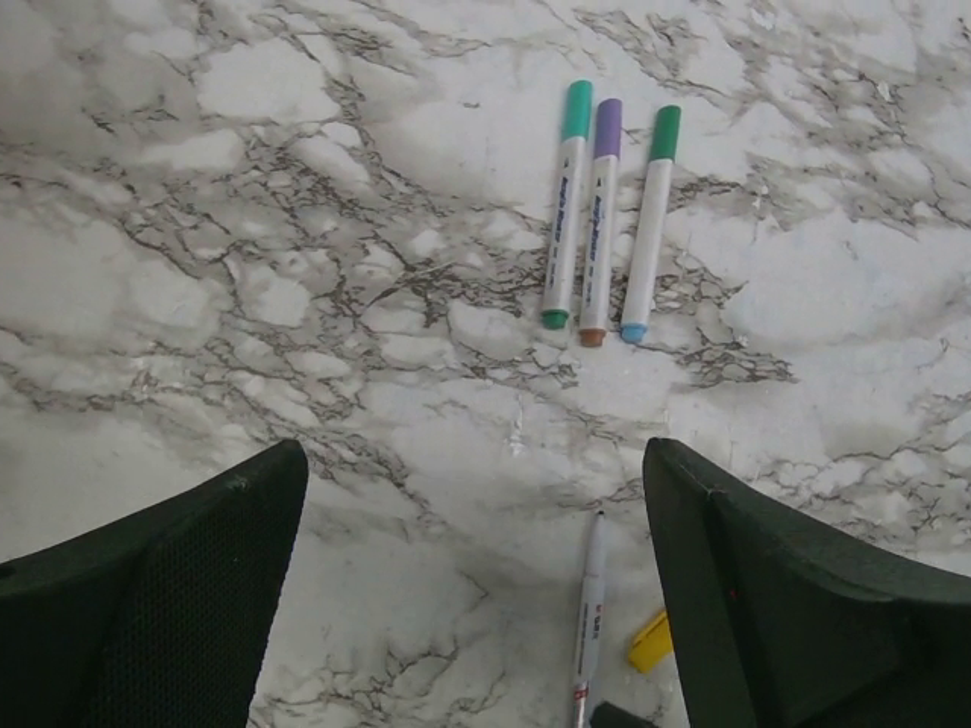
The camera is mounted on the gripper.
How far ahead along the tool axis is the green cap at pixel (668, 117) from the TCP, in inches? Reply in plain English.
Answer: The green cap at pixel (668, 117) is 9.0 in ahead.
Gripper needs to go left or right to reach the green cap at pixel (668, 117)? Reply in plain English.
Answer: Looks like right.
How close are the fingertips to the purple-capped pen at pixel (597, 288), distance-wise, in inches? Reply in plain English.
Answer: About 7.0 in from the purple-capped pen.
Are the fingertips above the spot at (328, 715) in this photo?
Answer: Yes.
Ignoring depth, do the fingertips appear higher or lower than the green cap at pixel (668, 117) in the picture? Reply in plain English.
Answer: The fingertips are lower in the picture.
